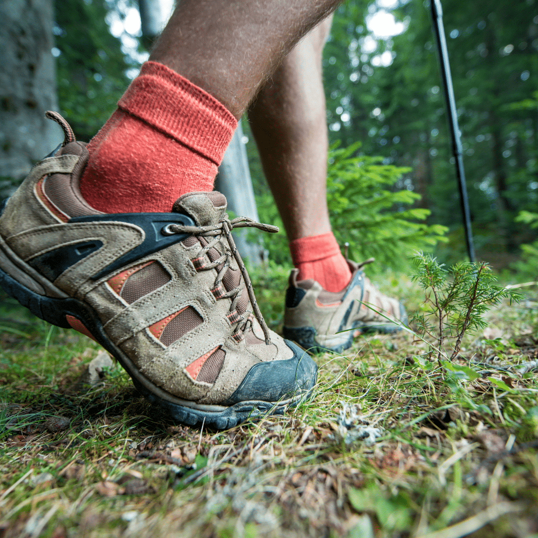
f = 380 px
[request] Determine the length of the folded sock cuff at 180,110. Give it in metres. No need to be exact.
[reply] 0.10 m.
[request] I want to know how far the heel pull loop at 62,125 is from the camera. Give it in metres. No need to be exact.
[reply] 0.35 m.
